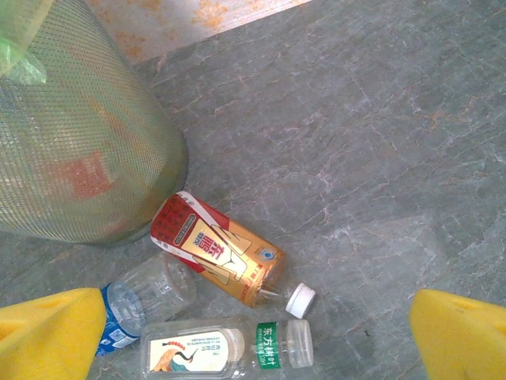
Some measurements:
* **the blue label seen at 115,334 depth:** 31.1 cm.
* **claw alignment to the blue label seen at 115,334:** Left: 14.3 cm; down: 19.7 cm.
